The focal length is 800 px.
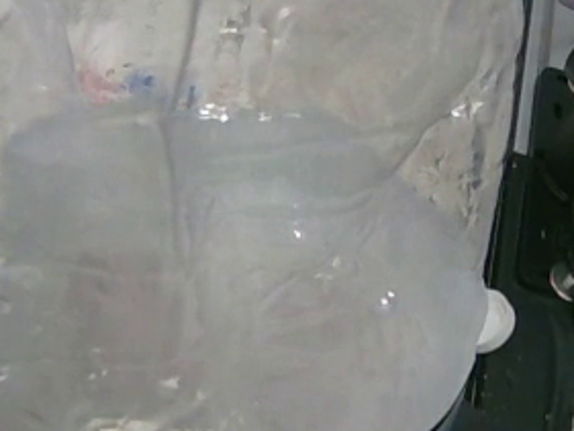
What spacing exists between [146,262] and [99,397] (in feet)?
0.03

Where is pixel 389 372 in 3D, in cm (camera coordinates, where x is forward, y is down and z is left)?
(6.1, 1.2, -0.8)

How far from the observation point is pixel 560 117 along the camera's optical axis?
59.3 cm

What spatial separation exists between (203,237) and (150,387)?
12mm

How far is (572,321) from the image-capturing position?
513 mm

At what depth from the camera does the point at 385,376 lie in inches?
2.39

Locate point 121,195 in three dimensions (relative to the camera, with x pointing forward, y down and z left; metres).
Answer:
(0.061, -0.002, 0.013)

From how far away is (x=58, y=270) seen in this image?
5.9 centimetres

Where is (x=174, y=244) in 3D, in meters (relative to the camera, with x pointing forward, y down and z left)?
(0.059, 0.002, 0.008)

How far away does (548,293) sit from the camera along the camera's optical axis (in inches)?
20.47

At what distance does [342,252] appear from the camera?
2.48 inches

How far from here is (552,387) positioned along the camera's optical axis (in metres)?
0.49

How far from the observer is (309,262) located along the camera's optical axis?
0.202ft

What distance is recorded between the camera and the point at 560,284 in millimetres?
525
